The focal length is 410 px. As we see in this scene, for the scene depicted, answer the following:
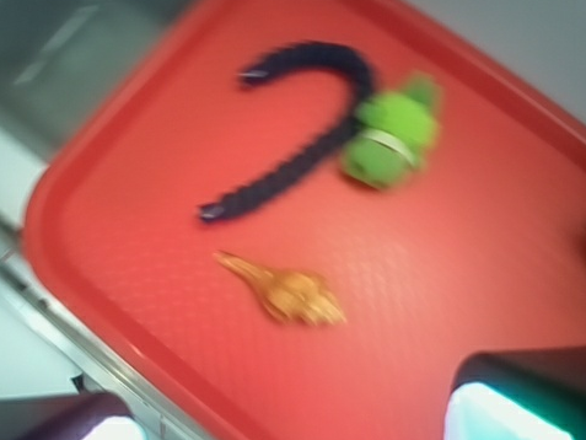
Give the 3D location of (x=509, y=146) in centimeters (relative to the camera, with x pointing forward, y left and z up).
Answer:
(27.4, -14.8, 5.1)

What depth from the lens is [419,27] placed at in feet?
0.939

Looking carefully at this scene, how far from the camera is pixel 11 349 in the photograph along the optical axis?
9.53 inches

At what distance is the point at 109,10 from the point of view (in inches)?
11.92

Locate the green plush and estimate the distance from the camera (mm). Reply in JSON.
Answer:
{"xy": [393, 140], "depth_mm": 241}

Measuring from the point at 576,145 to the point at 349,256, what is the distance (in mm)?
175

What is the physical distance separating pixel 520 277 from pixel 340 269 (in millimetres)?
116

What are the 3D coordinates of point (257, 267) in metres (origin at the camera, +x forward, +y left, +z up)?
(0.244, 0.022, -0.028)

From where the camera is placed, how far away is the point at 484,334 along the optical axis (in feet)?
0.791

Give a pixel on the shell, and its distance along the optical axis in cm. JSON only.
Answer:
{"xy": [285, 294], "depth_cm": 22.5}

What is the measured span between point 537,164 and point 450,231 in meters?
0.082

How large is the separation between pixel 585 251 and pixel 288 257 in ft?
0.647

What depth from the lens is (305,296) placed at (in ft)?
0.735

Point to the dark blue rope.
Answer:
(315, 156)

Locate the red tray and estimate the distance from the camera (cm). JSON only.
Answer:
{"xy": [101, 149], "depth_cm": 27.2}

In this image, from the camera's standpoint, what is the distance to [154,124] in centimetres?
27.9

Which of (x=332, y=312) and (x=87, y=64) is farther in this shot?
(x=87, y=64)

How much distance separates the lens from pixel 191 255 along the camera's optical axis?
255 mm

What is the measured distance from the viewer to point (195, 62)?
291mm
